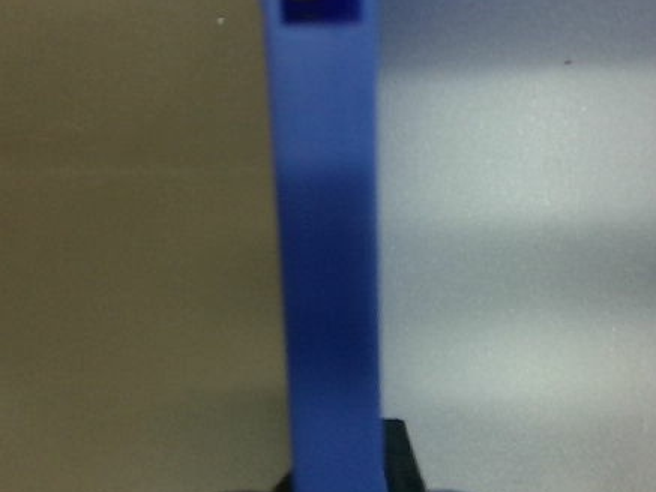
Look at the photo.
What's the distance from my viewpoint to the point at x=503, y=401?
23.6 cm.
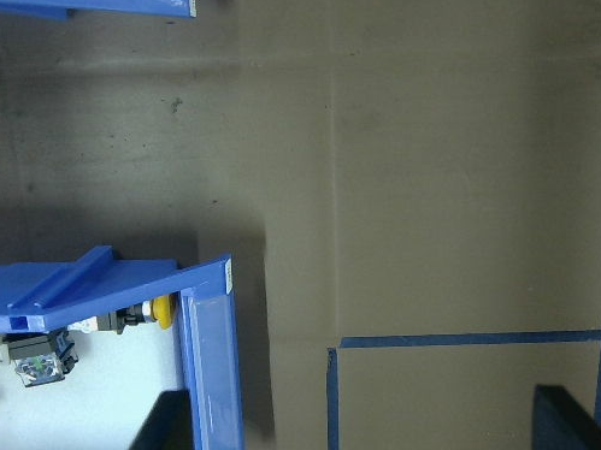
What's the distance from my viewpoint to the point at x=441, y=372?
49.3 cm.
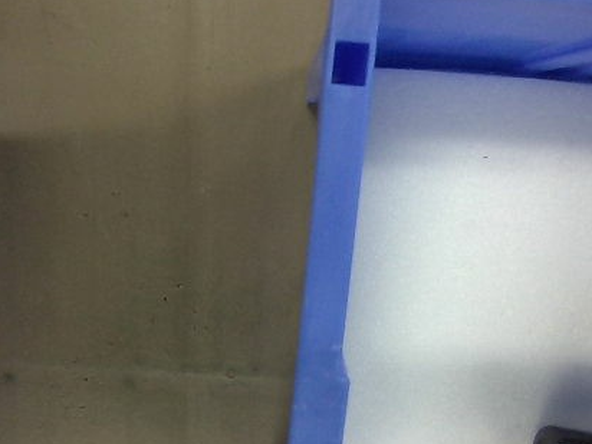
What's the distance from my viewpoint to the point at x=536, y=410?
30.1 cm.
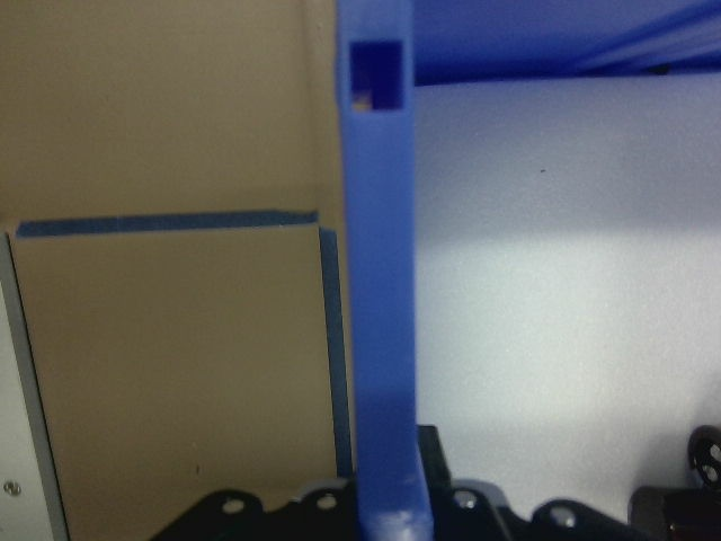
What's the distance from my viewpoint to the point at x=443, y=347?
31.1 cm.
